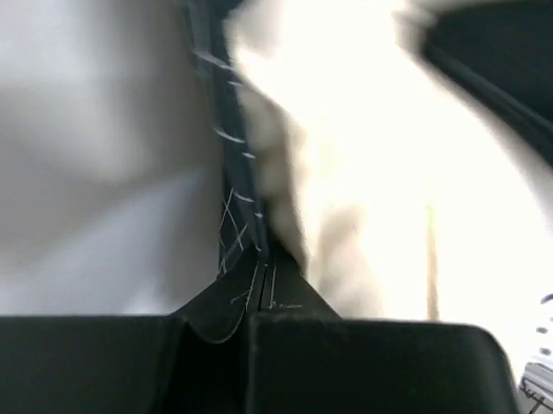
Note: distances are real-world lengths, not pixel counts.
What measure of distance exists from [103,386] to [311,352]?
0.02 metres

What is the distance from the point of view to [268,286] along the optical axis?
3.91 inches

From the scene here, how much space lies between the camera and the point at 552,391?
0.74 m

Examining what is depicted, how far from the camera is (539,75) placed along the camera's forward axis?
93 millimetres

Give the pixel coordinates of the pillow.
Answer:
(368, 148)

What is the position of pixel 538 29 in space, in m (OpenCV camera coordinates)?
(0.058, -0.039, 0.089)

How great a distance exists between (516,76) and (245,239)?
0.09 m

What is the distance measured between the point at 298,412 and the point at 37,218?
0.13 meters

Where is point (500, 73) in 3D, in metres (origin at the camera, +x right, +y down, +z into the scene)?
(0.053, -0.032, 0.096)

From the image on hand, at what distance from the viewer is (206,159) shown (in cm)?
17.5

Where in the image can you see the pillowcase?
(229, 148)

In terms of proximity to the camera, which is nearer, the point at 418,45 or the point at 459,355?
the point at 459,355

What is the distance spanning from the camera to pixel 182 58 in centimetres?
14.8

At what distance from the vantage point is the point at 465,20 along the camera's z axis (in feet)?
0.31

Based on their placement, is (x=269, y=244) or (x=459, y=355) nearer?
(x=459, y=355)

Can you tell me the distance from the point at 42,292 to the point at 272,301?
95mm

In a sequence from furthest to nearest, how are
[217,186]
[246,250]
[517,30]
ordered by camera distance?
1. [217,186]
2. [246,250]
3. [517,30]

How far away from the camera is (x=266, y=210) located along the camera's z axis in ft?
0.43

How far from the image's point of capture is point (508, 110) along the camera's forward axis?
9.9cm
